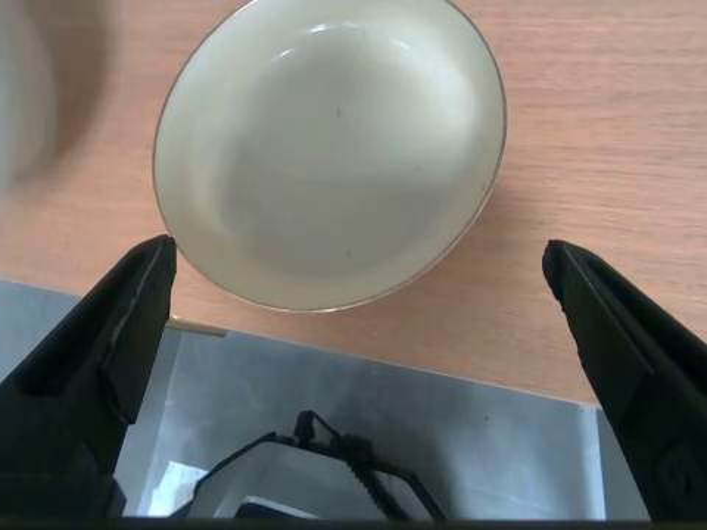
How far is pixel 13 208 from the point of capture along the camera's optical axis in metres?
0.253

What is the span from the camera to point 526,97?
8.44 inches

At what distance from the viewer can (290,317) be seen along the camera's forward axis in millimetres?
206

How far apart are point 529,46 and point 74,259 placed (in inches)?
9.54

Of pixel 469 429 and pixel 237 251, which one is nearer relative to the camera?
pixel 237 251

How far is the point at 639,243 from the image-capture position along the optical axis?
18.9cm

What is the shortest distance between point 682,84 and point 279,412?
0.918 meters

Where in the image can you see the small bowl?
(330, 147)

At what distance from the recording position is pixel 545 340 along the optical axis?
18.5 cm

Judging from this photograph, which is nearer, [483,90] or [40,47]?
[483,90]

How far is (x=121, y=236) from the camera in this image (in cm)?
23.4

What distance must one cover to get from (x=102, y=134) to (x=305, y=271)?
0.145 meters

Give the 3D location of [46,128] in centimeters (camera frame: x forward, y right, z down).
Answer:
(26.5, -17.7, -7.8)

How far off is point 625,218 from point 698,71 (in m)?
0.072

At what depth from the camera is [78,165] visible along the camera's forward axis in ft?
0.830

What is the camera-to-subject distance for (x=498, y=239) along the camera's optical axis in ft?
0.654

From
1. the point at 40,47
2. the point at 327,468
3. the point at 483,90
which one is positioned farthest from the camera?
the point at 327,468

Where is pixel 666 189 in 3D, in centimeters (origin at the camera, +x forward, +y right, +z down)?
(19.2, 12.1, -3.0)
